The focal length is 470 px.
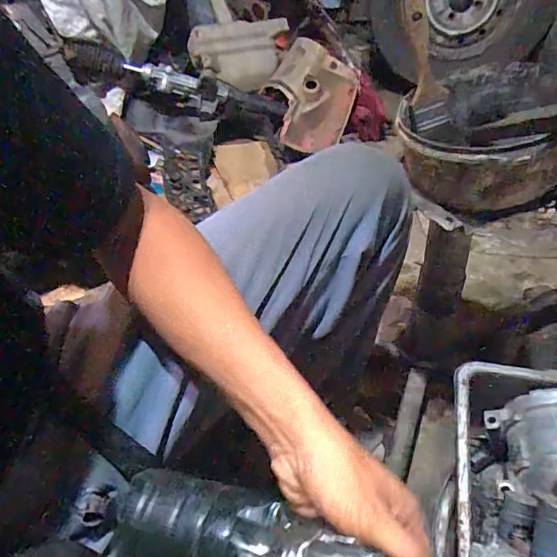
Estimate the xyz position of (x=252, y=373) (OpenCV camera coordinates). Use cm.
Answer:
(-2.0, 7.1, 35.2)

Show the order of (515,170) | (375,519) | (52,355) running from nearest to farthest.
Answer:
(375,519), (52,355), (515,170)

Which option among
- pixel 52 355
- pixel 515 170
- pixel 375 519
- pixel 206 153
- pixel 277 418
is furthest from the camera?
pixel 206 153

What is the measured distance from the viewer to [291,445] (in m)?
0.329

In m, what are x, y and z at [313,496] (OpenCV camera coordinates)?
(0.022, 0.142, 0.308)

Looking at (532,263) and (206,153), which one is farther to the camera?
(206,153)

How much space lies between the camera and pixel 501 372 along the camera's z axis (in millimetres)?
537

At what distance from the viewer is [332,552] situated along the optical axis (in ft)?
0.968

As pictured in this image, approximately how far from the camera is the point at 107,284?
1.505ft

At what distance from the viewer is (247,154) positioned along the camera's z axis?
1.221 m

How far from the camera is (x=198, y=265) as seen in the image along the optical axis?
37.6cm

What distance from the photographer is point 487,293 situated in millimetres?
970

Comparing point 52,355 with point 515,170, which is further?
point 515,170

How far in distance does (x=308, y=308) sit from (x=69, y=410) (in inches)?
9.75

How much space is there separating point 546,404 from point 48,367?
50.4cm

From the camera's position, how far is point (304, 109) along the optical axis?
1.269 meters

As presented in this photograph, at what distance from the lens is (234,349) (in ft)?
1.177

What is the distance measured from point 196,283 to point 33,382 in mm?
178

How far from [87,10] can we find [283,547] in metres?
1.211

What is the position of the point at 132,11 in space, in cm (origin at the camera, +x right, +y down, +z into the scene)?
(-36.8, -67.0, 116.1)

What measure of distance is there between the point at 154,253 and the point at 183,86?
38.57 inches

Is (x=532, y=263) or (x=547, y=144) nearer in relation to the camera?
(x=547, y=144)

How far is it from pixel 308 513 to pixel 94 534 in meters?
0.179
